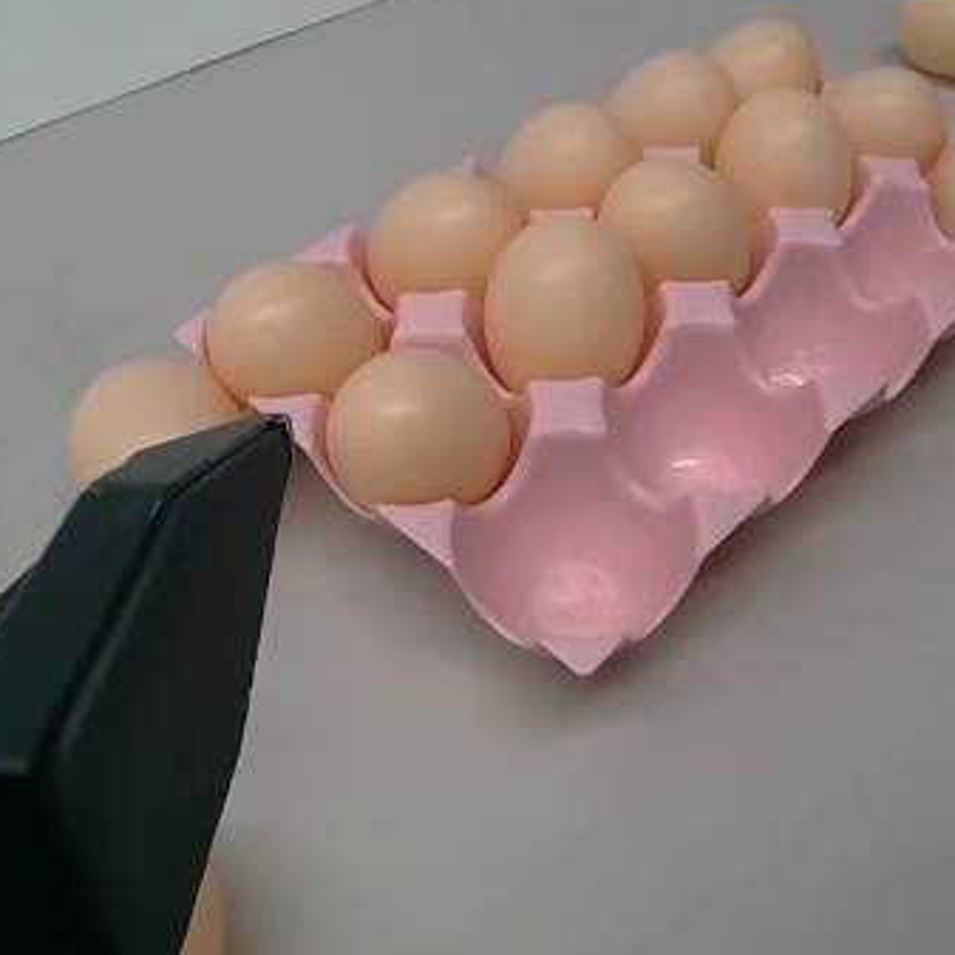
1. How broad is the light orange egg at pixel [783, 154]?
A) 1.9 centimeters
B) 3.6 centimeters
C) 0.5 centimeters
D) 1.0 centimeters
B)
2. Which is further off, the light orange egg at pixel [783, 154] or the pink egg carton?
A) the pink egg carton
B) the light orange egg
B)
